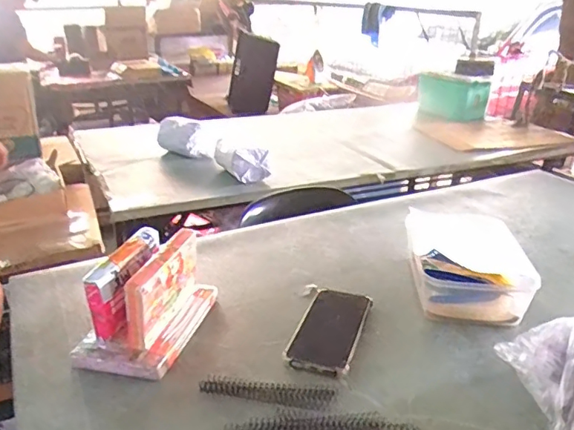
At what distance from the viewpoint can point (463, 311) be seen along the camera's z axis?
0.735 meters

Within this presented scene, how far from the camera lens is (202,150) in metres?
2.003

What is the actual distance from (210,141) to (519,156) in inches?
50.04

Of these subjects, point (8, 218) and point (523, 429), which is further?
point (8, 218)

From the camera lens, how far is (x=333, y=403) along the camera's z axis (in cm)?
58.4

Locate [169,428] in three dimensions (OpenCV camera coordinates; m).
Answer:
(-0.125, 0.229, 0.559)

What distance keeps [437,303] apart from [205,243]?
1.428 ft

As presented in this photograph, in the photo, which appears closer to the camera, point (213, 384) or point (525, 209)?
point (213, 384)

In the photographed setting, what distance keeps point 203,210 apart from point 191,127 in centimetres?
48.2

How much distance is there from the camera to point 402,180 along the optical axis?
186.9cm

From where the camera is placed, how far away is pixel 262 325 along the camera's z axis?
0.717 metres

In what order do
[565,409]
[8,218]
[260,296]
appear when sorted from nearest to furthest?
[565,409]
[260,296]
[8,218]

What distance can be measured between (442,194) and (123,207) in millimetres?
906

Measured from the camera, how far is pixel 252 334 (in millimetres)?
696

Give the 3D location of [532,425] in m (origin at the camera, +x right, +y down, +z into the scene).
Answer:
(0.262, 0.225, 0.557)

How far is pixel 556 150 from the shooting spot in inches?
87.38

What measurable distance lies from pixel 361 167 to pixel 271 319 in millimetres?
1214

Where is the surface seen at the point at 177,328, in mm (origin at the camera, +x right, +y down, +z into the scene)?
(-145, 151, 695)

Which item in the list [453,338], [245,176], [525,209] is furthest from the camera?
[245,176]

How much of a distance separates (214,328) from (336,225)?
0.427m

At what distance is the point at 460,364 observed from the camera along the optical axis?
25.76 inches

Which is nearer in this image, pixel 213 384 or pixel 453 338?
pixel 213 384

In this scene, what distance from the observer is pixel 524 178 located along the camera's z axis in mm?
1339
